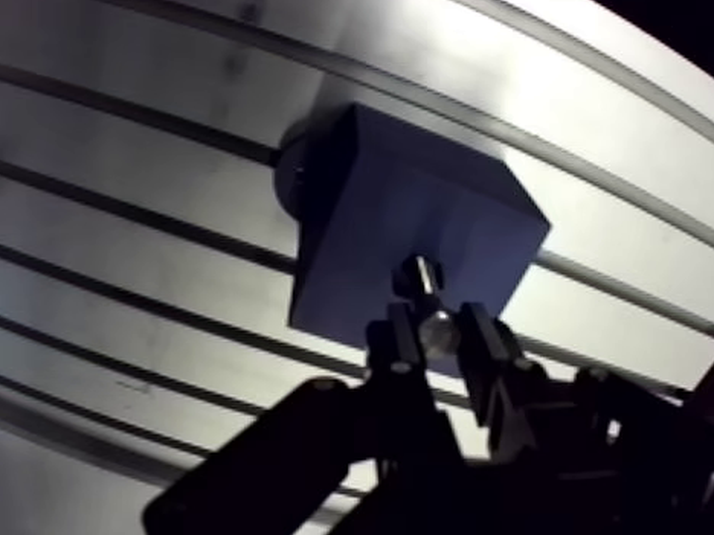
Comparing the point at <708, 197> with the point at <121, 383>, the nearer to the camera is the point at <708, 197>.
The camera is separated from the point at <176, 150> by 25.7 cm.
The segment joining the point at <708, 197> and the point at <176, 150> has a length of 27.2 cm.
